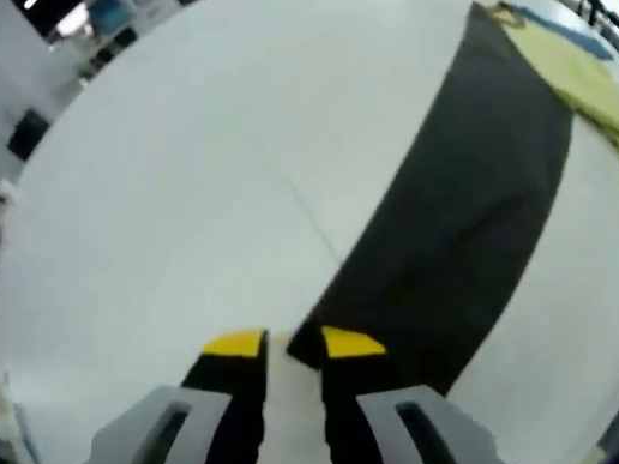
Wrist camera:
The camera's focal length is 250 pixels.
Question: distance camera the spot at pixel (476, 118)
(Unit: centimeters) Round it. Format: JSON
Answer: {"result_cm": 15}

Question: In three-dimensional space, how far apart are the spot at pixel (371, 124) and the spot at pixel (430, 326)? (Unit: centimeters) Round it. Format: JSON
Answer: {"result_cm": 13}

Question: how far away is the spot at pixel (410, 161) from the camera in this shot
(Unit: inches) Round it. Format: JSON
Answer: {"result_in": 6}

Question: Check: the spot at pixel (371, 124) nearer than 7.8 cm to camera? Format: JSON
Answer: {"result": false}

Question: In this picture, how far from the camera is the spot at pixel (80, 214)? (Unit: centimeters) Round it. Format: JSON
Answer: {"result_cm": 21}

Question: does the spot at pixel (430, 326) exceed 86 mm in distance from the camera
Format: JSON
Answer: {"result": true}

